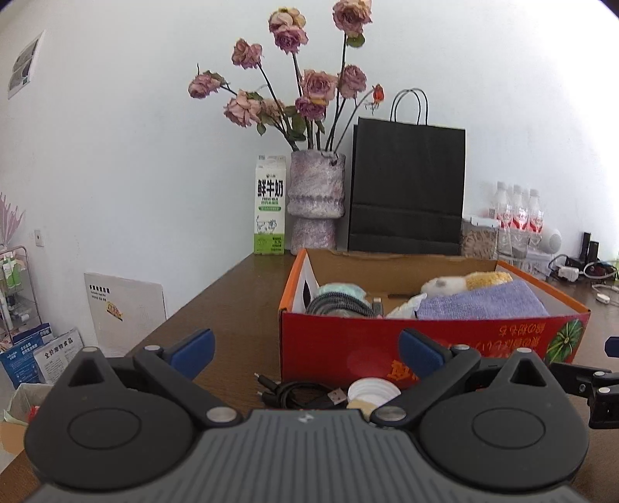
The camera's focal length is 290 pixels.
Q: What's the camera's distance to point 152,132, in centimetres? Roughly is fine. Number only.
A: 74
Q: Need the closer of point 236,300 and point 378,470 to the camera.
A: point 378,470
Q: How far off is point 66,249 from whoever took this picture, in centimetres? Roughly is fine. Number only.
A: 90
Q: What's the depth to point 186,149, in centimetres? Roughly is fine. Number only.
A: 74
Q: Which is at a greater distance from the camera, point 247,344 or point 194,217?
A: point 194,217
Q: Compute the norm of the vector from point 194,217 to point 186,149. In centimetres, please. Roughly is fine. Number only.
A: 20
